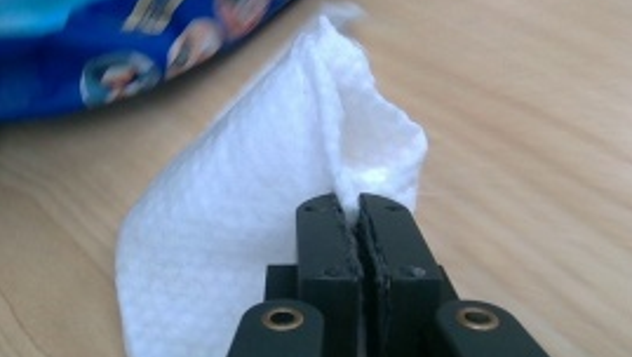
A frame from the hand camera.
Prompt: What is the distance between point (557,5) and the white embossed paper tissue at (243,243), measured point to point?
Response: 14.6 cm

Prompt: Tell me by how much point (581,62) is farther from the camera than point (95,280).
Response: 3.8 cm

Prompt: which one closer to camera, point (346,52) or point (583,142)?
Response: point (346,52)

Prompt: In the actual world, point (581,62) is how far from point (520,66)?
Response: 2.0 cm

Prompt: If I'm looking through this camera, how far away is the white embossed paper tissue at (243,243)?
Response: 10.2 cm

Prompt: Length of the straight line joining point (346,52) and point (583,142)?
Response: 7.6 cm

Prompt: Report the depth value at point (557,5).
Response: 18.1 cm

